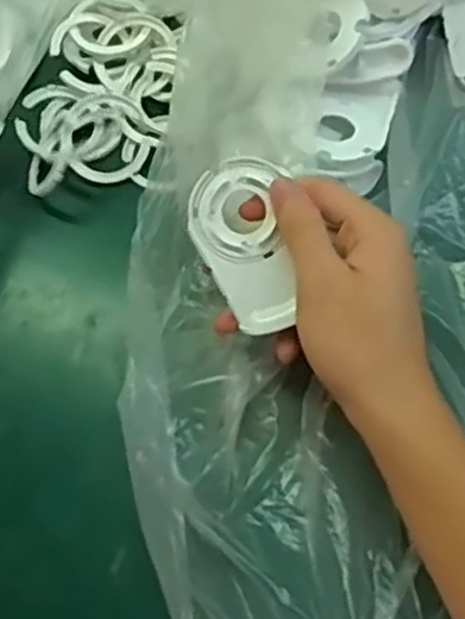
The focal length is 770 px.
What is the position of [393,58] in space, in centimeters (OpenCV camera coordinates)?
(9.2, -14.3, 42.7)

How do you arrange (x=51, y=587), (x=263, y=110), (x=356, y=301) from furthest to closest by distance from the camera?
(x=263, y=110)
(x=51, y=587)
(x=356, y=301)

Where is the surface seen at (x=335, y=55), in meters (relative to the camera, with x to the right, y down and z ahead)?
(0.057, -0.140, 0.413)

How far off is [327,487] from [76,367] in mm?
144

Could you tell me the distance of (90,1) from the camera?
46.4 centimetres

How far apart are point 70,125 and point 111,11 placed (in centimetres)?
8.1

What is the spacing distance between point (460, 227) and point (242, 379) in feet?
0.476

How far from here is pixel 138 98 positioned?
0.451 metres

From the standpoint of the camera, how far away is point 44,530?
379 mm

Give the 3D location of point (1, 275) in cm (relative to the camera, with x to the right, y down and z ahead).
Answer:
(-15.7, -2.3, 52.3)

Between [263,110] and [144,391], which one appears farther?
[263,110]

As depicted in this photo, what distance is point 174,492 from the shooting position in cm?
34.7

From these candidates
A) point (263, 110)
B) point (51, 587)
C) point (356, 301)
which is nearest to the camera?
point (356, 301)

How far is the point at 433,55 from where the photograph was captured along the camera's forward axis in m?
0.453

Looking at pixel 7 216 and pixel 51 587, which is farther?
pixel 7 216

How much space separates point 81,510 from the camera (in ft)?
1.247

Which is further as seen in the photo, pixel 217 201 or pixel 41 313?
pixel 41 313

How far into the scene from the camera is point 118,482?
1.254ft

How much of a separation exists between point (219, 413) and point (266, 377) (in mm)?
29

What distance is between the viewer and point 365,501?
35.7 centimetres

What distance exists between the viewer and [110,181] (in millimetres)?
443

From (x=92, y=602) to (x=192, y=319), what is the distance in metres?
0.140

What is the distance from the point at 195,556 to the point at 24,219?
26.5 centimetres
